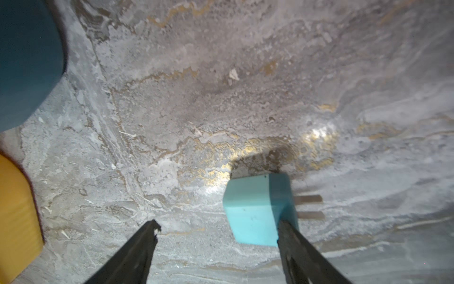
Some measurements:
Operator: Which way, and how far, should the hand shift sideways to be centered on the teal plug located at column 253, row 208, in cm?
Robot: 2.1 centimeters to the right
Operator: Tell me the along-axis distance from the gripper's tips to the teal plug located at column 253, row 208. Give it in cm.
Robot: ~1.0 centimeters
